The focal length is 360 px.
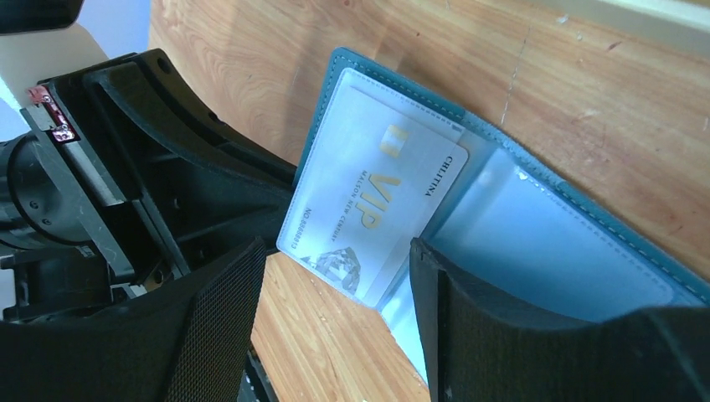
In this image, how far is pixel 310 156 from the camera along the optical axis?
0.157m

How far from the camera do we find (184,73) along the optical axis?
39.5cm

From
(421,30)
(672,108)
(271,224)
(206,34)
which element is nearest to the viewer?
(672,108)

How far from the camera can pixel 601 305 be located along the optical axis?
10.0cm

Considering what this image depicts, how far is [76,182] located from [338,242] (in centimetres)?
10.8

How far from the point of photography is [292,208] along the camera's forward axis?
0.554 ft

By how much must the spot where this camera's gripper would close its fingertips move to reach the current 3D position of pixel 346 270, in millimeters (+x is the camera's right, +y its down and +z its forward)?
(3, 13, 16)

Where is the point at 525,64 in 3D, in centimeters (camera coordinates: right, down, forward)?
(5.9, -4.5, 12.0)

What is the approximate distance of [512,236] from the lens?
121 millimetres

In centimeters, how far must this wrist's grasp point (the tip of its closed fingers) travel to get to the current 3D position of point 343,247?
1.3

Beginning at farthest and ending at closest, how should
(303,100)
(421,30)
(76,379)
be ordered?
(303,100), (421,30), (76,379)

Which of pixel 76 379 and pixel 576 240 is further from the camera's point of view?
pixel 576 240

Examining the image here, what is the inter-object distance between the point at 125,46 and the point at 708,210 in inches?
25.54

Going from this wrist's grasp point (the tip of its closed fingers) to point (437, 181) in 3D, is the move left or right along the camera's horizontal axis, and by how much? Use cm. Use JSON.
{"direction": "right", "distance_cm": 3.8}

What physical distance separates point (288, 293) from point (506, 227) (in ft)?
0.572

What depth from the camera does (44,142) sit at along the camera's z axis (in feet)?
0.435

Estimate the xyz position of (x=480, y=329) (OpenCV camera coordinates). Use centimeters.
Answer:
(2.4, 2.5, 6.7)

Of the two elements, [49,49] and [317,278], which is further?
[317,278]

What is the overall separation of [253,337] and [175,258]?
6.40 inches

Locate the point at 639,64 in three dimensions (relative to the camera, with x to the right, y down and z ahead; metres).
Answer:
(0.079, -0.037, 0.098)

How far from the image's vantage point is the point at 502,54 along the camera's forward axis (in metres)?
0.126

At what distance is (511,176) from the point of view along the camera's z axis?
0.396 feet

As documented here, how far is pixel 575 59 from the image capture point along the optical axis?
109mm

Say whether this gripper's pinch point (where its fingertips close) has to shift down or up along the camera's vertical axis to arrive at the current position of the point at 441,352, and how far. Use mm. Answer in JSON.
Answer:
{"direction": "down", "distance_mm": 21}

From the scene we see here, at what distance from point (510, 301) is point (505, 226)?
0.149 ft

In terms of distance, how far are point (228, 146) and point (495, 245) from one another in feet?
0.413

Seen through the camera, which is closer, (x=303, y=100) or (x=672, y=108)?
(x=672, y=108)
